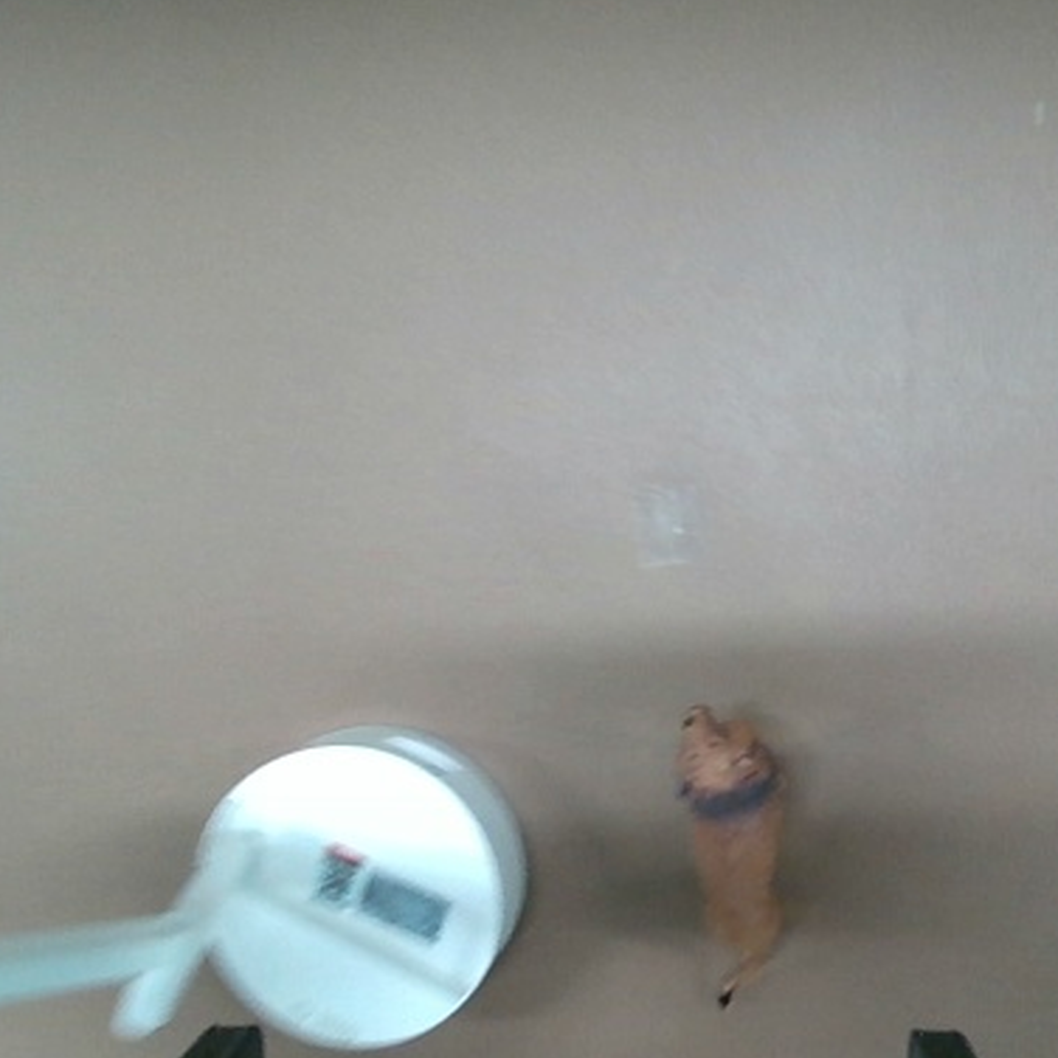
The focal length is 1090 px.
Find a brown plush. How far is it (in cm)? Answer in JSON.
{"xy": [735, 786], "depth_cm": 34.1}
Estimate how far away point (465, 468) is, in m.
0.414
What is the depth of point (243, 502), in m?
0.426
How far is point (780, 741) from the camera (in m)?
0.414
